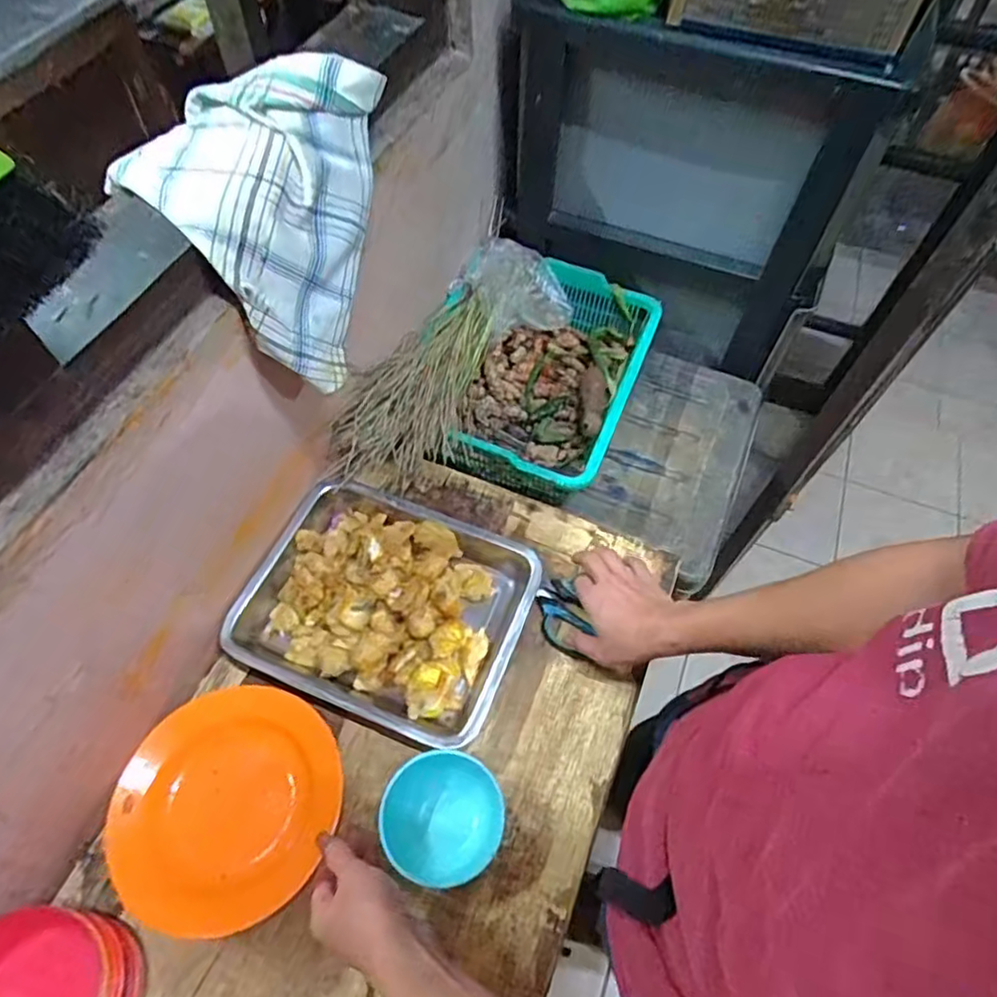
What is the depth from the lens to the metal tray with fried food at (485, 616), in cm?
71.8
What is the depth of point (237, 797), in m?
0.599
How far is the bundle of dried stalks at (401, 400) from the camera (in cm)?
86.1
